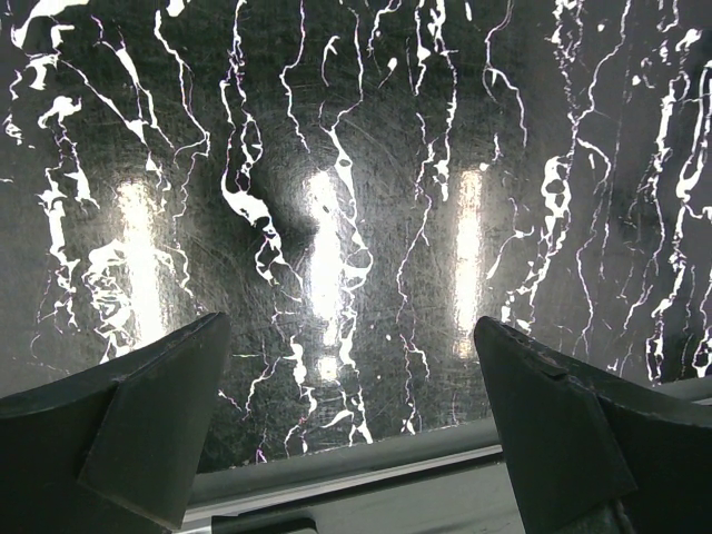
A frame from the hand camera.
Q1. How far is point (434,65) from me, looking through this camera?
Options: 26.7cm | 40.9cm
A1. 26.7cm

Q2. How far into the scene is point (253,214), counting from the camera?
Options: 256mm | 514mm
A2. 256mm

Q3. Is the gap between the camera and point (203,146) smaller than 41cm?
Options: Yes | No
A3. Yes

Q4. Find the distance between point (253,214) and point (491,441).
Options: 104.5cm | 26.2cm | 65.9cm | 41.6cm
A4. 26.2cm

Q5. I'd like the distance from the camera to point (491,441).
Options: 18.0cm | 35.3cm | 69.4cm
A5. 35.3cm

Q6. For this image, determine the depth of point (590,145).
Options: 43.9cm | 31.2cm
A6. 31.2cm

